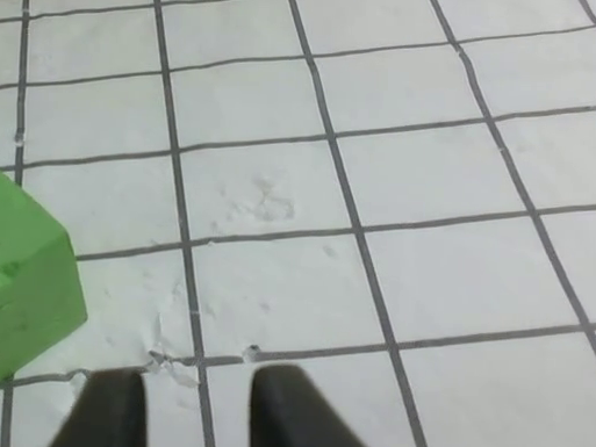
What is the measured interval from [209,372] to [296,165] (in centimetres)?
8.1

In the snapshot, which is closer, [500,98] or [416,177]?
[416,177]

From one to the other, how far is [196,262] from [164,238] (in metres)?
0.014

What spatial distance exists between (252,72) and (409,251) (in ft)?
0.305

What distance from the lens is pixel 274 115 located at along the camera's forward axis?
1.111 ft

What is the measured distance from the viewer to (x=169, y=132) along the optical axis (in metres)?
0.333

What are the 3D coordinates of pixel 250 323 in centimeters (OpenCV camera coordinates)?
(-1.3, 2.6, 27.9)

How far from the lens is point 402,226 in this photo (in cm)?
30.5

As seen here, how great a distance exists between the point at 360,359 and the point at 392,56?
5.03 inches

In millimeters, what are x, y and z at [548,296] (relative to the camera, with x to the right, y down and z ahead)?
(64, 19, 289)

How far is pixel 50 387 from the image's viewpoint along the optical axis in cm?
26.3

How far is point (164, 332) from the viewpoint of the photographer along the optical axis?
0.907 ft

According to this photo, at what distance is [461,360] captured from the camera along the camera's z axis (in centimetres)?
27.4

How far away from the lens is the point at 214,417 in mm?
259

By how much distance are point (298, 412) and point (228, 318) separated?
0.177m

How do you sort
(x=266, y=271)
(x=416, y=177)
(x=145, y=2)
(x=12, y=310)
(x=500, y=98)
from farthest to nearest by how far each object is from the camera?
1. (x=145, y=2)
2. (x=500, y=98)
3. (x=416, y=177)
4. (x=266, y=271)
5. (x=12, y=310)

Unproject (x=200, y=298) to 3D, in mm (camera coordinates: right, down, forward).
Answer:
(-26, 20, 285)

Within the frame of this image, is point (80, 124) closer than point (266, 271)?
No

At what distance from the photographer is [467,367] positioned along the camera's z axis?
272 millimetres

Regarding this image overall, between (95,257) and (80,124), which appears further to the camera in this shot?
(80,124)

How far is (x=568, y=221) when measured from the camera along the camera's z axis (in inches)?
12.13

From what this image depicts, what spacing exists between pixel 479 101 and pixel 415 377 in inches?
4.37

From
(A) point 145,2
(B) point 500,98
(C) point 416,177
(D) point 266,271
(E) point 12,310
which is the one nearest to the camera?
(E) point 12,310
